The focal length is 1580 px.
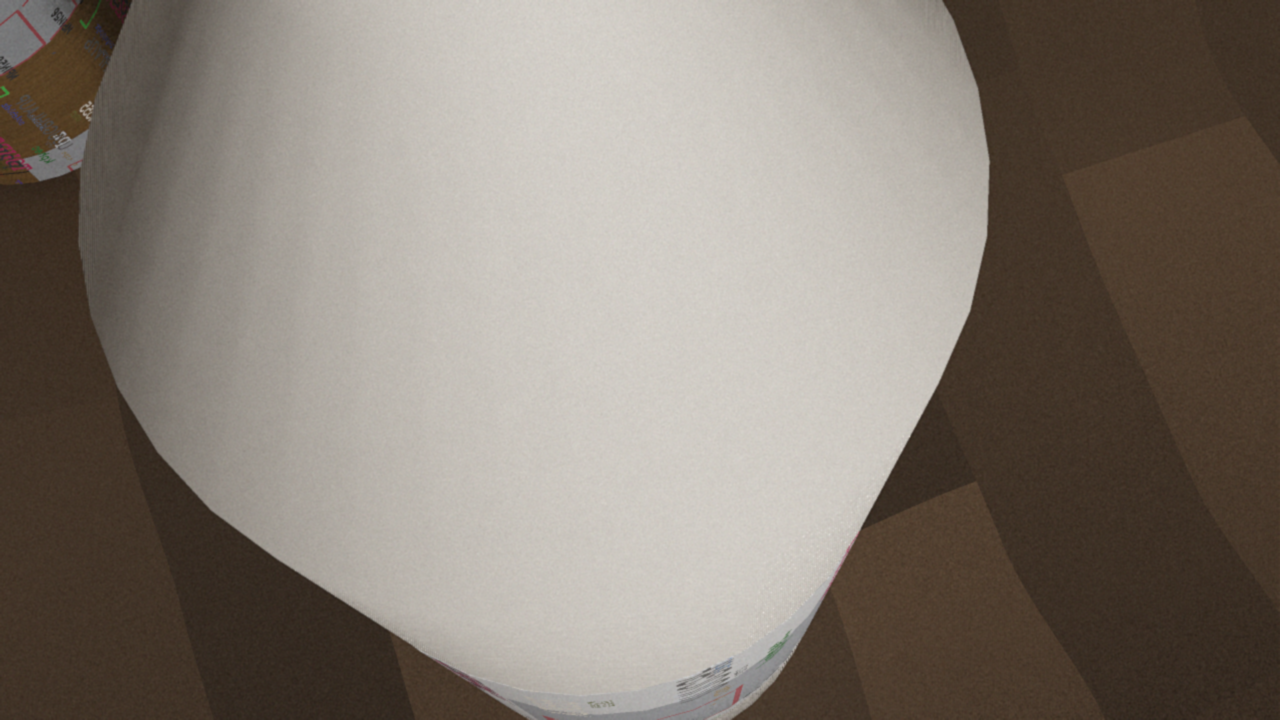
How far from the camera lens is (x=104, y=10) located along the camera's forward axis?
371 mm

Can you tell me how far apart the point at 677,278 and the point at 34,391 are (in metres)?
0.317

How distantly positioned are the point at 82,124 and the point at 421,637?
261 mm

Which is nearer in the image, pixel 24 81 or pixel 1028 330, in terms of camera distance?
pixel 24 81

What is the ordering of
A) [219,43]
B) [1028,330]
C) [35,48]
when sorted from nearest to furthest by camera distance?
[219,43], [35,48], [1028,330]

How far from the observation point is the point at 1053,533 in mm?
373

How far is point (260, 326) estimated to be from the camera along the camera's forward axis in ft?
0.397

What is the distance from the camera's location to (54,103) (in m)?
0.375

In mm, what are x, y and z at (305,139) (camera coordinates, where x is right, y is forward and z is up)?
(-22, 105, 15)

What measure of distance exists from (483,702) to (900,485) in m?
0.111

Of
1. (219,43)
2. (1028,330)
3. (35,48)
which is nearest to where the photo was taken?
(219,43)

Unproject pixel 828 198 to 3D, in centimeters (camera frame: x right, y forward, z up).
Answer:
(1.5, 12.2, 1.2)

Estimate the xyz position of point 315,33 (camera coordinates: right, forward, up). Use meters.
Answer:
(-0.020, 0.098, 0.020)

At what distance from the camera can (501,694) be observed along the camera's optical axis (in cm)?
24.3

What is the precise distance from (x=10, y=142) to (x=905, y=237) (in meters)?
0.305

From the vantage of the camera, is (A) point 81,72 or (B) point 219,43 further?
(A) point 81,72

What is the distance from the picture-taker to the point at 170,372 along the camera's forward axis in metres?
0.135

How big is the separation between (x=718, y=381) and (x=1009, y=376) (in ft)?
0.899

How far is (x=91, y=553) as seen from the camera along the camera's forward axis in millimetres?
380

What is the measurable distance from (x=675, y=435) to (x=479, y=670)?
84mm

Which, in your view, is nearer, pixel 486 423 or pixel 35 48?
pixel 486 423

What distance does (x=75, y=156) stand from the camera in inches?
15.64

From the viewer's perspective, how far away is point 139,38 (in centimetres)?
12.2
